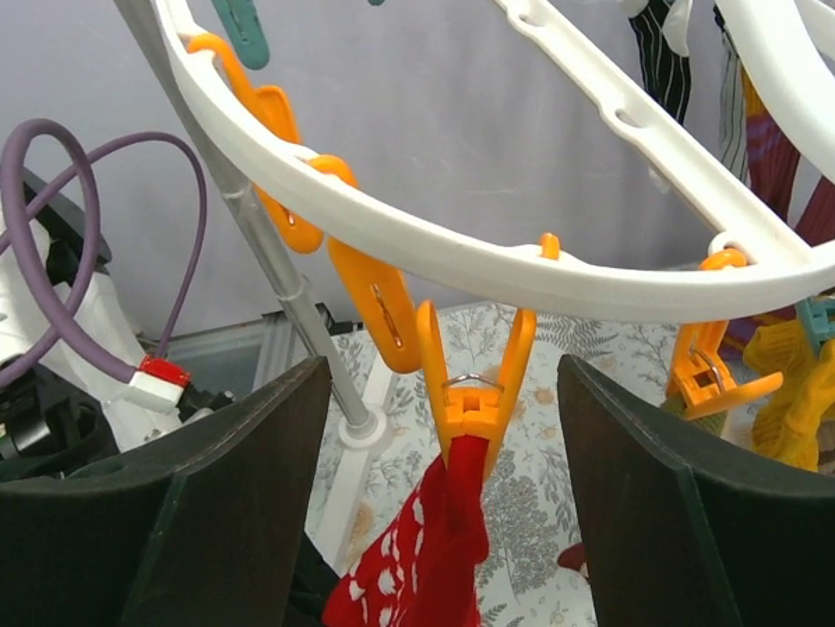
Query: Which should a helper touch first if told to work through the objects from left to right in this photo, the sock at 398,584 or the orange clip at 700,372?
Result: The sock
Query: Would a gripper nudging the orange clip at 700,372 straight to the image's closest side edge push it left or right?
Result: Right
